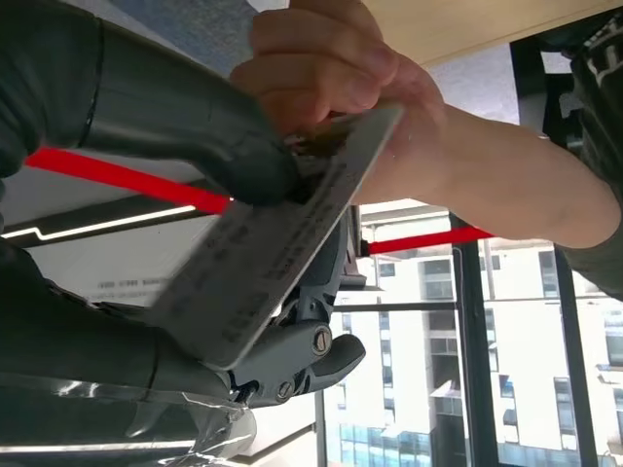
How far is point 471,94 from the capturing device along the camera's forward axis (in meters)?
2.240

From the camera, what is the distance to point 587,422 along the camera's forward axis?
109.70 inches

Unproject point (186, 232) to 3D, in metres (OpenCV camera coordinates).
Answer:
(-1.047, -0.012, 3.454)

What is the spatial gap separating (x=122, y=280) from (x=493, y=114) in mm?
3250

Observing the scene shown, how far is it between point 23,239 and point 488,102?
16.354ft

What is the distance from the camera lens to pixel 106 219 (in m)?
4.008

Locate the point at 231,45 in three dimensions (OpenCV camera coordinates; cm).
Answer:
(-33.3, -77.7, 171.6)

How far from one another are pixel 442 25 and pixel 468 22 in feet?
0.098

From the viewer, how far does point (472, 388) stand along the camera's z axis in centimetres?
294.8

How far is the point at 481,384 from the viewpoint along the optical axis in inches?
115.61

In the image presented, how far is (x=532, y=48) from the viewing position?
0.852 metres

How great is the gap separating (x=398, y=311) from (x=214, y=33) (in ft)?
8.621

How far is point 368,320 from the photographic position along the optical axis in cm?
371.1

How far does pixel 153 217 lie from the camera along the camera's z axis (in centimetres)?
369.4

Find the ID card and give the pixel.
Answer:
[270, 253]
